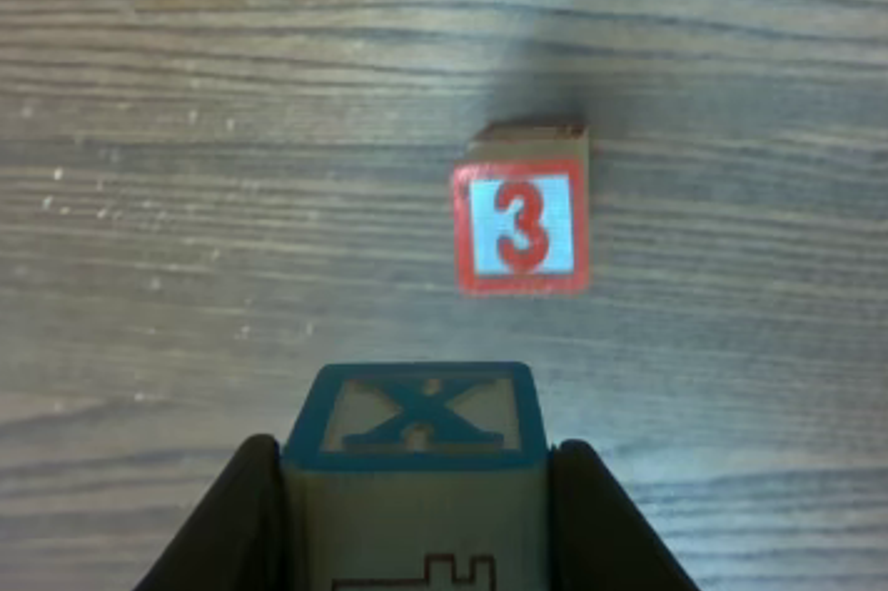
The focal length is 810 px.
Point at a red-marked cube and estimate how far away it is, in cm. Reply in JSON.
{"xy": [517, 185], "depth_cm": 17.6}
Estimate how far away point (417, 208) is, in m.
0.248
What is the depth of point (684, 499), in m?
0.249
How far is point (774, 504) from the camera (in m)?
0.244
